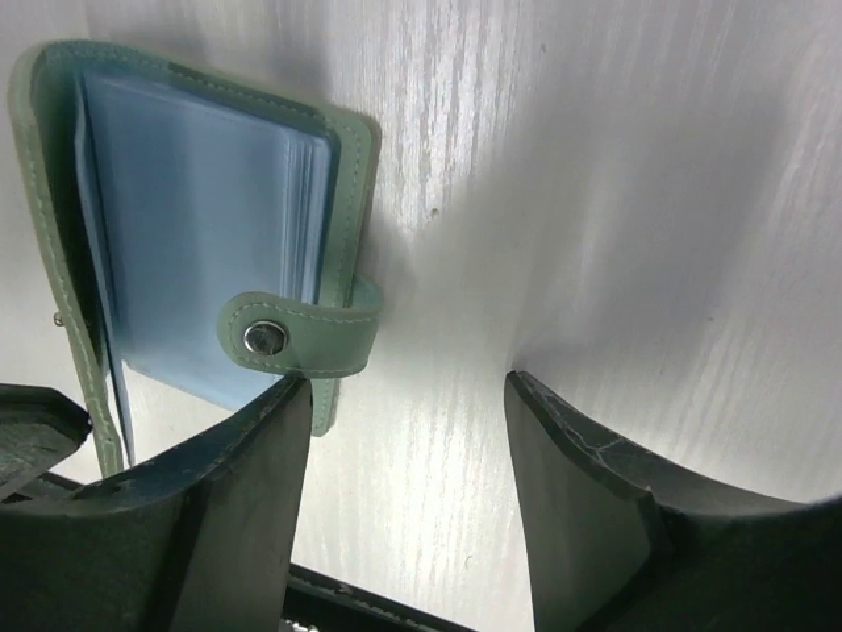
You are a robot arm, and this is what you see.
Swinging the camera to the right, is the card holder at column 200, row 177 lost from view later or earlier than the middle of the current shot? earlier
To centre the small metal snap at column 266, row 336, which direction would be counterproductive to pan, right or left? right
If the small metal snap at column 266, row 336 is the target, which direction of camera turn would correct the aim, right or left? left
